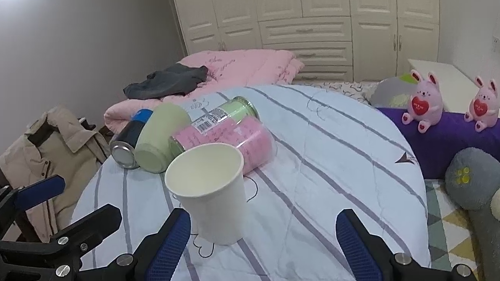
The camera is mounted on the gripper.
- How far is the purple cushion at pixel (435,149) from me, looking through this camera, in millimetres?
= 551
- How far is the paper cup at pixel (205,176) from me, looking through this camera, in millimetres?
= 224
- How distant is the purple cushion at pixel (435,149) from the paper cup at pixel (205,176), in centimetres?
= 64.7
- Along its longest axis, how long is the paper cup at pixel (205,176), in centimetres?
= 9.7
